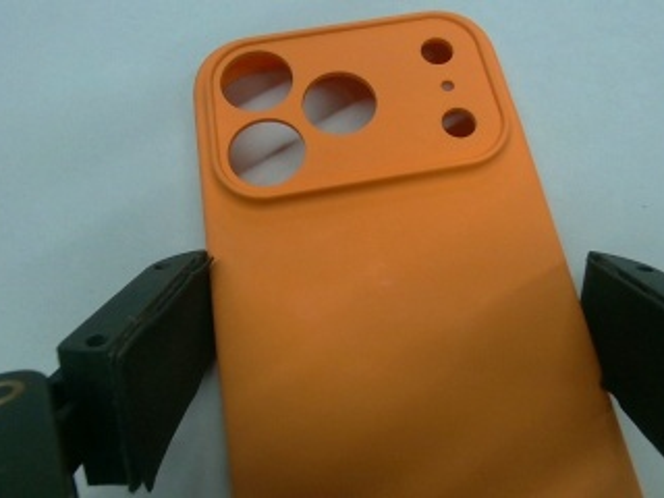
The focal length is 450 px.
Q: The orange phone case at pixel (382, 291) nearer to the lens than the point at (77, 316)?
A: yes
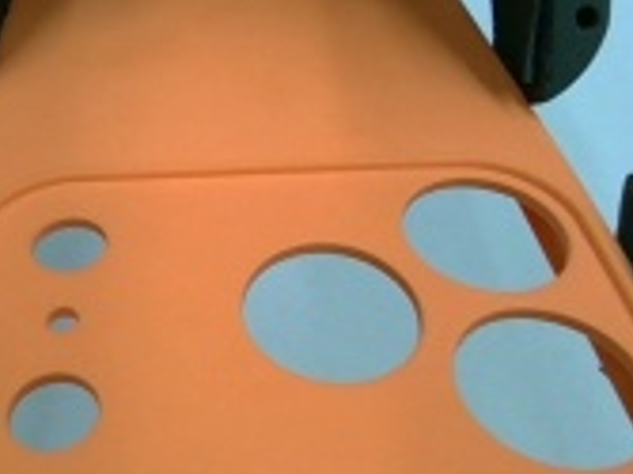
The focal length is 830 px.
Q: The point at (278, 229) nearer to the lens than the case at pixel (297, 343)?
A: yes
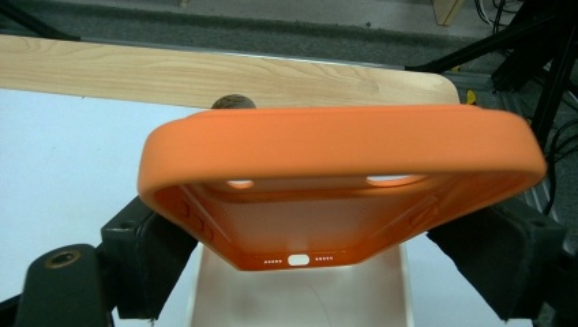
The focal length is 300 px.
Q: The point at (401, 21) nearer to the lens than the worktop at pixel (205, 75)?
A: no
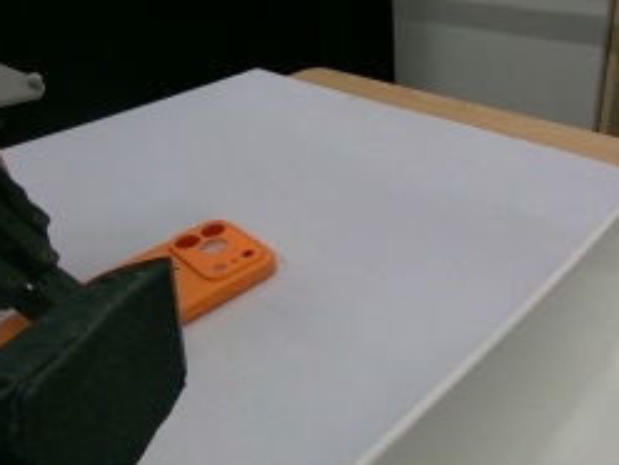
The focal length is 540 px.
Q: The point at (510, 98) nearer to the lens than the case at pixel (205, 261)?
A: no
